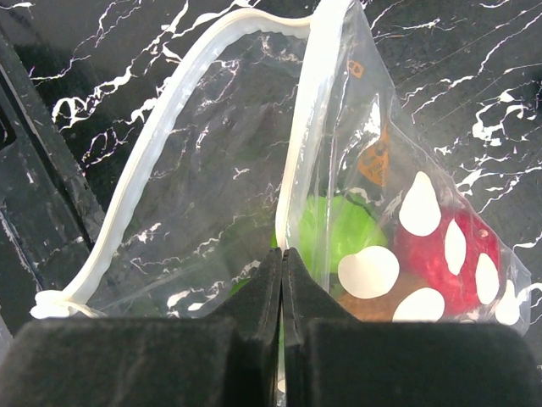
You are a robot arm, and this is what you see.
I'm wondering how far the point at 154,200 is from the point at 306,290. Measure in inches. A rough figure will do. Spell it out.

Ten inches.

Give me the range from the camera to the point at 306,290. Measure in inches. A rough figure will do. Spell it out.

Four inches.

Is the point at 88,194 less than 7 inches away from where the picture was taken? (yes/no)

No.

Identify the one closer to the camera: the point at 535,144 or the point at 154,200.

The point at 535,144.

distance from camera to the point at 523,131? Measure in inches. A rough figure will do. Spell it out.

Eleven inches.

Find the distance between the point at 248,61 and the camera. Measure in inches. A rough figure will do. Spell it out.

Twelve inches.

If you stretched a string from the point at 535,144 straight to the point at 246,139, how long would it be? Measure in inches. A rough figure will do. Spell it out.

Nine inches.

